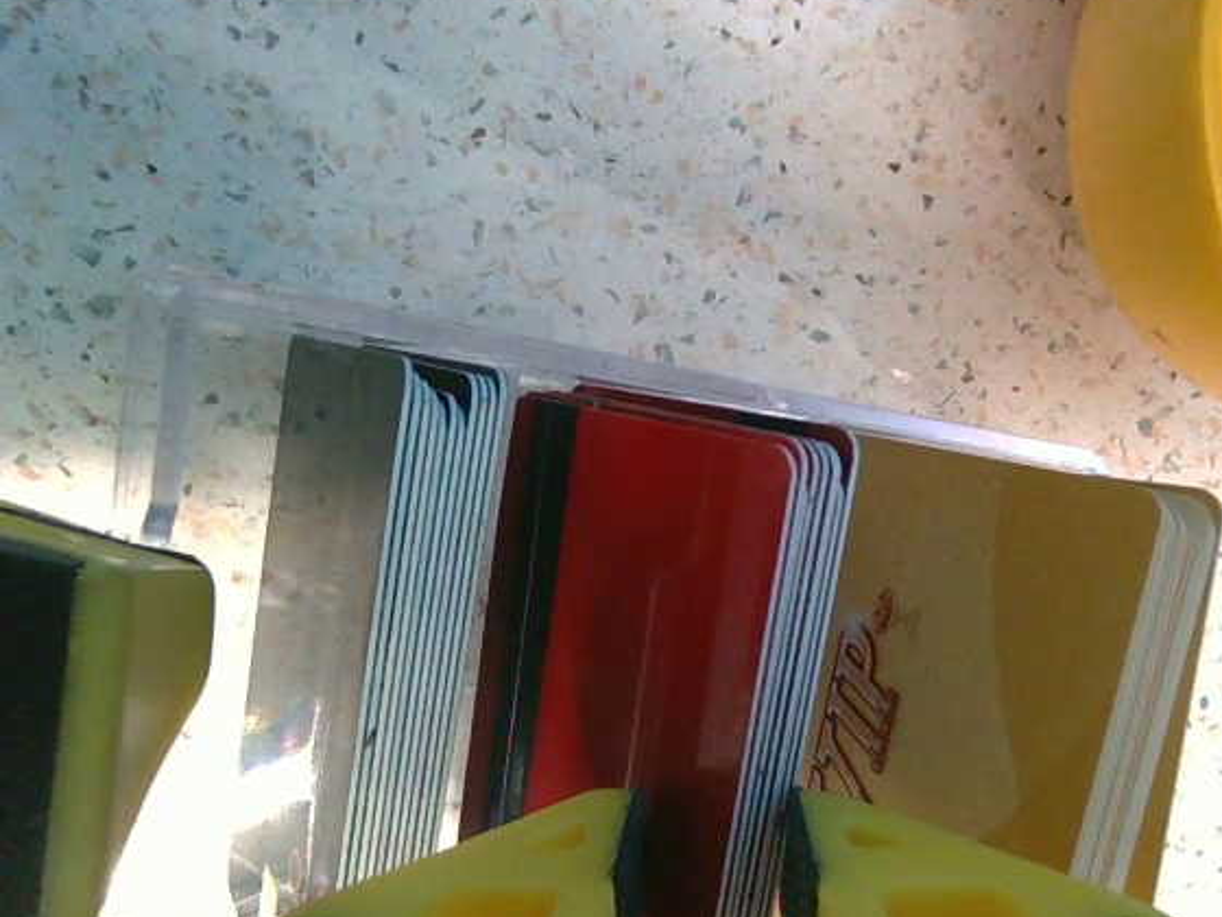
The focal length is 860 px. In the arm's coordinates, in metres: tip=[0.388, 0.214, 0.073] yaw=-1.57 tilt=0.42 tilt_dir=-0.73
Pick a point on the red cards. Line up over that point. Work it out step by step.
Red cards: pixel (677, 618)
Spot straight below the gripper: (714, 835)
Offset right in the image ~ -0.003 m
Offset up in the image ~ 0.024 m
Image right, in the arm's axes = (cos(yaw), sin(yaw)) = (cos(-1.57), sin(-1.57)) = (0.001, -1.000)
Image up, in the arm's axes = (-sin(yaw), cos(yaw)) = (1.000, 0.001)
Move = offset right * image right + offset up * image up = -0.003 * (0.001, -1.000) + 0.024 * (1.000, 0.001) = (0.024, 0.003) m
Goal = tip + move = (0.388, 0.214) + (0.024, 0.003) = (0.412, 0.217) m
Length of the move = sqrt(0.024**2 + 0.003**2) = 0.024 m
Lined up already (within 0.02 m)? 0.024 >= 0.02, so no
